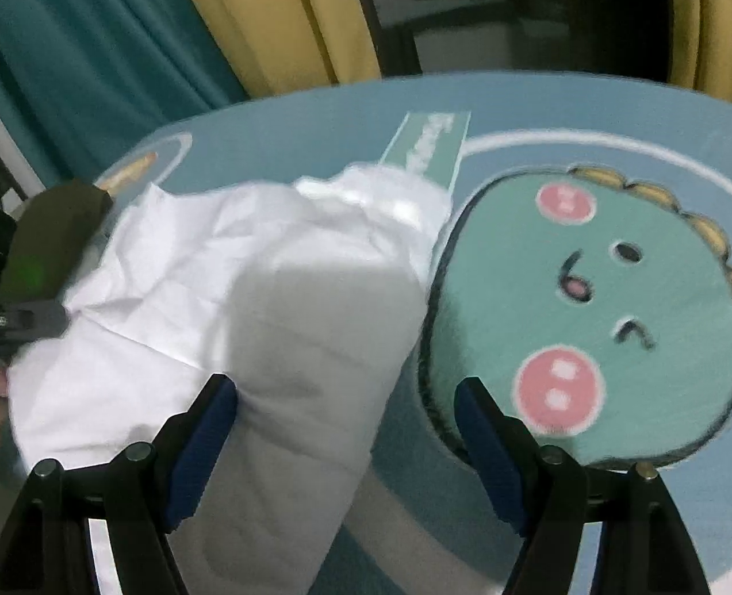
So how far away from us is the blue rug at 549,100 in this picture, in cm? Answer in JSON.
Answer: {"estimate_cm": 26}
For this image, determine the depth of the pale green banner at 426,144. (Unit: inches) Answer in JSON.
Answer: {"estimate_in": 10}
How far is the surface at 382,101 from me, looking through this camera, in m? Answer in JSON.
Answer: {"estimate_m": 0.33}
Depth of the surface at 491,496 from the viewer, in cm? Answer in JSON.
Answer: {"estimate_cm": 8}
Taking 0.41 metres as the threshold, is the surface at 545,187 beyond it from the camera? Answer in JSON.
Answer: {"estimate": false}
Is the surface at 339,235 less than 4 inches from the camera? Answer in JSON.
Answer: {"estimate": false}
